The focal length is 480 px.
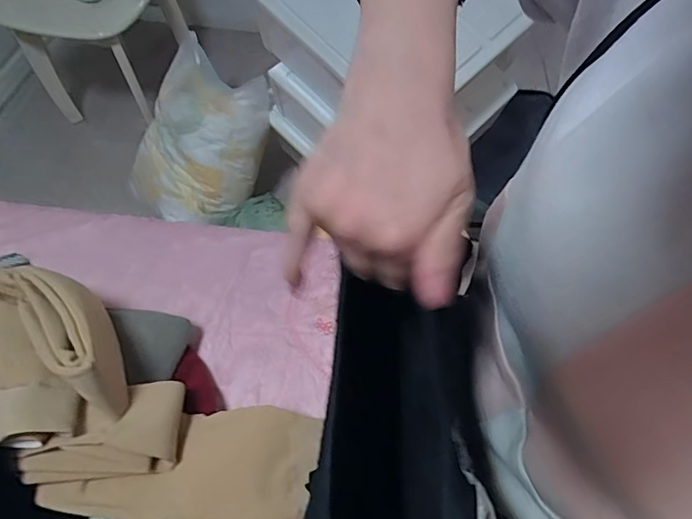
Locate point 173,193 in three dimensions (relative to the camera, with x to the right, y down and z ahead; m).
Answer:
(-0.471, -0.185, 1.380)

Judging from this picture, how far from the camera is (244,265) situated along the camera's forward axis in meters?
1.02

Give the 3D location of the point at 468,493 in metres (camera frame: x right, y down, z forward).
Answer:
(0.048, 0.091, 0.189)

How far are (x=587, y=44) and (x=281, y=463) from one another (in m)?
0.67

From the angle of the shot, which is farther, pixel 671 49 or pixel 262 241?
pixel 262 241

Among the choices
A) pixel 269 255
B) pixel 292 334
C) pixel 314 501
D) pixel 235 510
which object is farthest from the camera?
pixel 269 255

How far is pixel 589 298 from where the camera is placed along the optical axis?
0.619 ft

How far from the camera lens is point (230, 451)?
734mm

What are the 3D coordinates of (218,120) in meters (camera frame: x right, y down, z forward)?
(-0.334, -0.371, 1.314)

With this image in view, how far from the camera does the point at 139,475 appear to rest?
71.3cm

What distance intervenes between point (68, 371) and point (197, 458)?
0.704ft

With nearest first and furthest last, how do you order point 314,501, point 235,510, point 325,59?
point 314,501 → point 235,510 → point 325,59

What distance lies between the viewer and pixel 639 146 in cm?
17.2

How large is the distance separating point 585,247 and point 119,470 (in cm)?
72.3

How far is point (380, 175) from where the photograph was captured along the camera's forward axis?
8.18 inches

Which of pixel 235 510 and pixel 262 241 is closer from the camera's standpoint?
pixel 235 510

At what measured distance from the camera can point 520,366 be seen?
251 mm

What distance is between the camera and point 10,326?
756mm

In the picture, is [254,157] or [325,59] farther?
[254,157]

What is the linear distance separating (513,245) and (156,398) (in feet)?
2.14

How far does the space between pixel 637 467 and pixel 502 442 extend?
94mm

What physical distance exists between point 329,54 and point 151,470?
0.94 m

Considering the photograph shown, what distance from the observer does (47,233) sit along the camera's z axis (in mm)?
1075
